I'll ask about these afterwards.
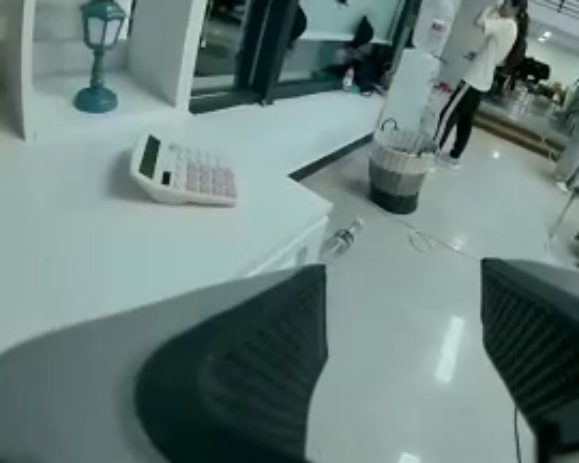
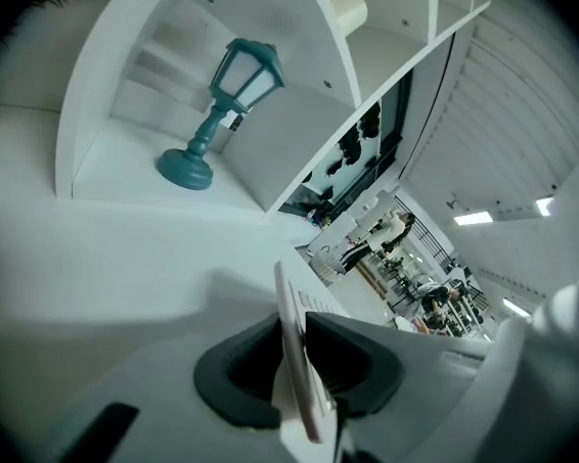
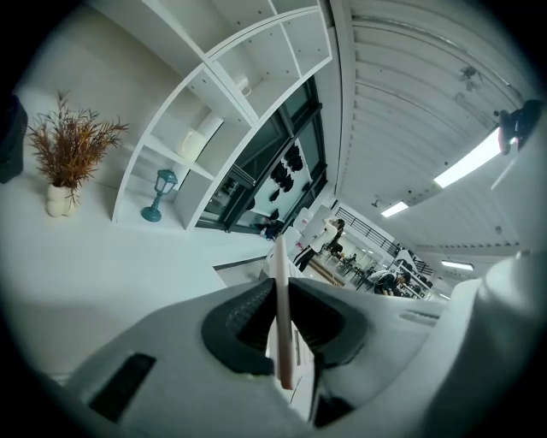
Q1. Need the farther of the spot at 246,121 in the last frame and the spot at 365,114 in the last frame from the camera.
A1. the spot at 365,114 in the last frame

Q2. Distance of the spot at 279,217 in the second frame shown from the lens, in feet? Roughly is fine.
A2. 5 ft

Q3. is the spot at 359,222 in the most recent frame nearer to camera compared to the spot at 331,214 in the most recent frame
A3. no

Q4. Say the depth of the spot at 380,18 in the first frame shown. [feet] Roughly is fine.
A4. 8 ft

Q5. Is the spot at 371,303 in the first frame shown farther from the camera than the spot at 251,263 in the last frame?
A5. no

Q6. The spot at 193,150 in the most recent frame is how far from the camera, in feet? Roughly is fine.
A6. 1 ft

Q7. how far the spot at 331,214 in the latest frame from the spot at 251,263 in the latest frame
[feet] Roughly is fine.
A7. 9 ft

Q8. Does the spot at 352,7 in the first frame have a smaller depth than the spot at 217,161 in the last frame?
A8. no

